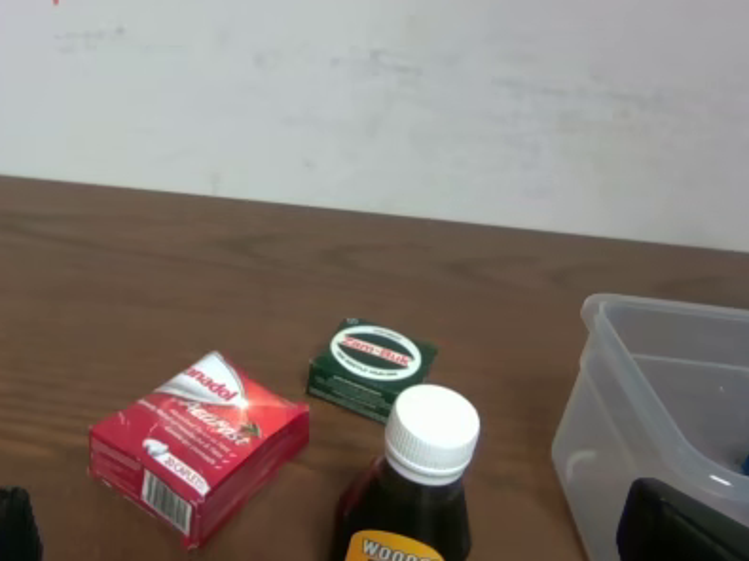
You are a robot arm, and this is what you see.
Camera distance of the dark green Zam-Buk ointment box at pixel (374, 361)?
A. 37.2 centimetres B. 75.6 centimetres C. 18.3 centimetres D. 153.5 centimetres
A
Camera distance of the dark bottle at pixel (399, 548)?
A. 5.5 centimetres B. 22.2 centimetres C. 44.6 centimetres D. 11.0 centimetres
B
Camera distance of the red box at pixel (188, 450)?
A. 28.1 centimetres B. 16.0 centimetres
A
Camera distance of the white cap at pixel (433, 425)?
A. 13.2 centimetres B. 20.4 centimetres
B
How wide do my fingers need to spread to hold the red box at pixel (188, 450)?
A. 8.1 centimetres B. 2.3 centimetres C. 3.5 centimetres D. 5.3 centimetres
A
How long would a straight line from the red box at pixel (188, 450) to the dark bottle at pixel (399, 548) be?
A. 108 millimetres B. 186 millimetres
A
